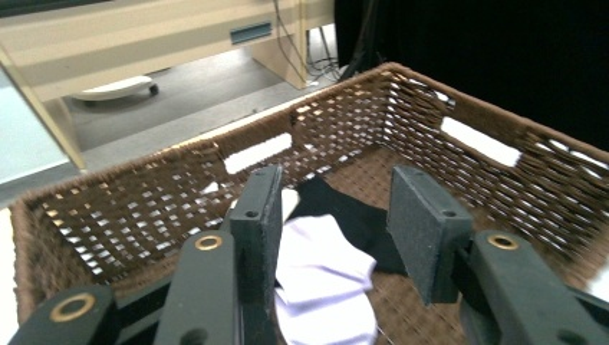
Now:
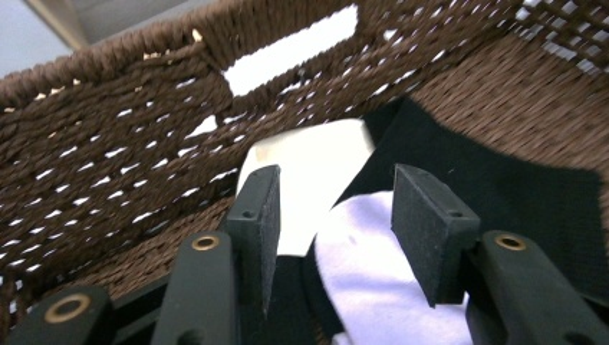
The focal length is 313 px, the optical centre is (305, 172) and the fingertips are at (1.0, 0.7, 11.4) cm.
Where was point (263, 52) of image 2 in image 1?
[243, 153]
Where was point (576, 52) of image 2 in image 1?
[412, 157]
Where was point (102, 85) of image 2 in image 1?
[173, 163]
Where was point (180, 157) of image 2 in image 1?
[197, 204]
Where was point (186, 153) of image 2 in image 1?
[199, 202]
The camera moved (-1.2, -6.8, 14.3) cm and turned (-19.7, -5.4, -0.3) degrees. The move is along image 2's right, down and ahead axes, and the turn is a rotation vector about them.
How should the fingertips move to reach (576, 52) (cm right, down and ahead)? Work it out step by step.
Same point in image 1: (412, 157)
Lens distortion: small
Corrected for the turn = (412, 157) rotated by (19.7, 5.4, 0.3) degrees = (457, 40)
Shift in x = 457 − 576 = -119 px
Pixels from centre = 457 − 305 = 152 px
Depth = (focal length × move right − pixels from centre × move ahead) ÷ shift = (313 × (-1.2) − 152 × 14.3) ÷ (-119) = (-375.6 − 2173.6) ÷ (-119) = -2549.2 ÷ (-119) = 21.4 cm
Right of the camera ≈ 18.8 cm
Down from the camera ≈ -8.3 cm
From the fingertips = (right, down, depth) − fingertips = (18.8, -8.3, 21.4) − (1.0, 0.7, 11.4) = (17.8, -9.0, 10.0) cm
Between the fingers? no
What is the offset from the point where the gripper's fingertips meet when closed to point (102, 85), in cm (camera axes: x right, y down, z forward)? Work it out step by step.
Same point in image 1: (173, 163)
Lens distortion: small
Corrected for the turn = (173, 163) rotated by (19.7, 5.4, 0.3) degrees = (199, 51)
Shift in x = 199 − 102 = 97 px
Pixels from centre = 199 − 305 = -106 px
Depth = (focal length × move right − pixels from centre × move ahead) ÷ shift = (313 × (-1.2) − (-106) × 14.3) ÷ 97 = (-375.6 − (-1515.8)) ÷ 97 = 1140.2 ÷ 97 = 11.8 cm
Right of the camera = (x − centre x) × depth ÷ focal length = (102 − 305) × 11.8 ÷ 313 = -7.7 cm
Down from the camera = (y − centre y) × depth ÷ focal length = (85 − 172) × 11.8 ÷ 313 = -3.3 cm
From the fingertips = (right, down, depth) − fingertips = (-7.7, -3.3, 11.8) − (1.0, 0.7, 11.4) = (-8.7, -4.0, 0.4) cm
Between the fingers? no
